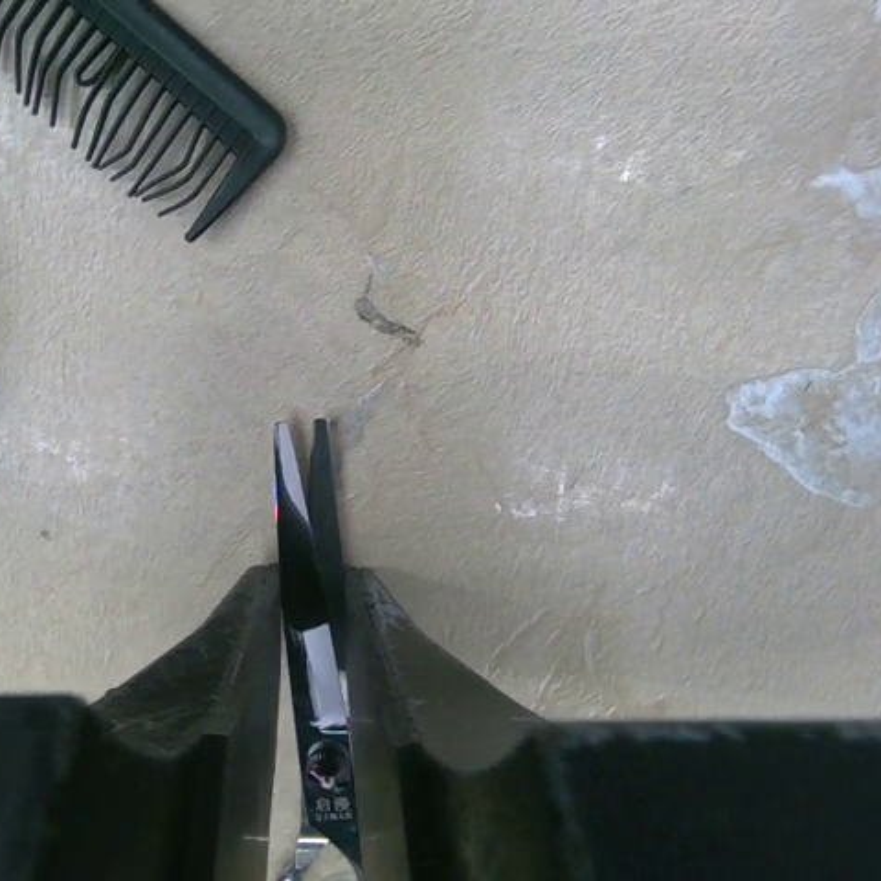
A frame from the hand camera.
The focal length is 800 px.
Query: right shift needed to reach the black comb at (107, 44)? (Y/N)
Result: N
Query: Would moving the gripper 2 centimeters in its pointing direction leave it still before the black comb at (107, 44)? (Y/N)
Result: Y
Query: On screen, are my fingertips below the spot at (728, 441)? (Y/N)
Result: Y
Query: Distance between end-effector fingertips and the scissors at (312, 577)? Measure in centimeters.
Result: 0.3 centimeters
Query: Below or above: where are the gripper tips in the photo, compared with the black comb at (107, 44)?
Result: below
